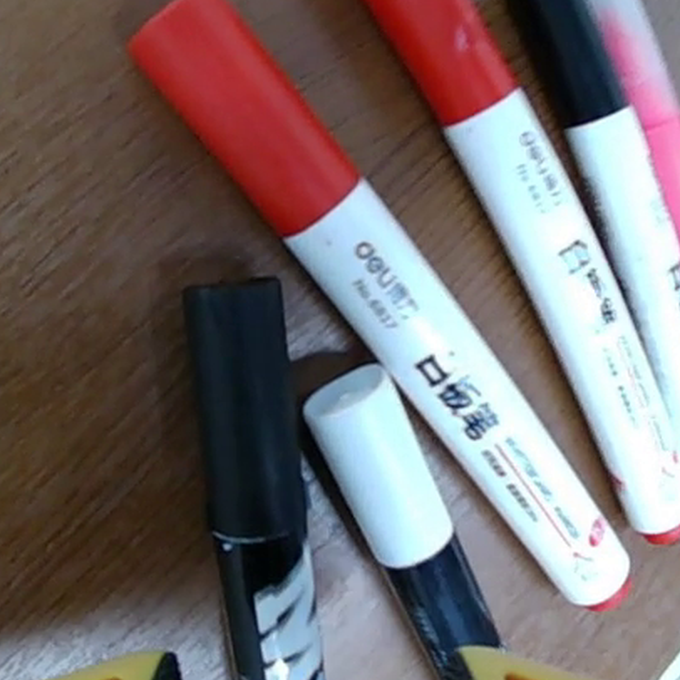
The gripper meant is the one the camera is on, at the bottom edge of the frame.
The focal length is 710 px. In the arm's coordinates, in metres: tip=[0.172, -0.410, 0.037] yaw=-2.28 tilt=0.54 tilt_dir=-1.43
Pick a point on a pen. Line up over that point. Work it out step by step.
Pen: pixel (355, 414)
Where the gripper would land: (297, 623)
Error right in the image ≈ 0.010 m
Error up in the image ≈ 0.033 m
Image right, in the arm's axes = (cos(yaw), sin(yaw)) = (cos(-2.28), sin(-2.28)) = (-0.651, -0.759)
Image up, in the arm's axes = (-sin(yaw), cos(yaw)) = (0.759, -0.651)
Move = error right × image right + error up × image up = 0.010 × (-0.651, -0.759) + 0.033 × (0.759, -0.651) = (0.019, -0.029) m
Goal = tip + move = (0.172, -0.410) + (0.019, -0.029) = (0.191, -0.439) m
Distance to move = √(0.019² + (-0.029)²) = 0.035 m
Lined up before moving (within 0.02 m)? 0.035 ≥ 0.02, so no
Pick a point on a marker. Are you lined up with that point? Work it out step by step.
Marker: pixel (196, 51)
Where the gripper would land: (297, 623)
Error right in the image ≈ -0.015 m
Error up in the image ≈ 0.086 m
Image right, in the arm's axes = (cos(yaw), sin(yaw)) = (cos(-2.28), sin(-2.28)) = (-0.651, -0.759)
Image up, in the arm's axes = (-sin(yaw), cos(yaw)) = (0.759, -0.651)
Move = error right × image right + error up × image up = -0.015 × (-0.651, -0.759) + 0.086 × (0.759, -0.651) = (0.075, -0.045) m
Goal = tip + move = (0.172, -0.410) + (0.075, -0.045) = (0.247, -0.455) m
Distance to move = √(0.075² + (-0.045)²) = 0.087 m
Lined up (within 0.02 m)? 0.087 ≥ 0.02, so no
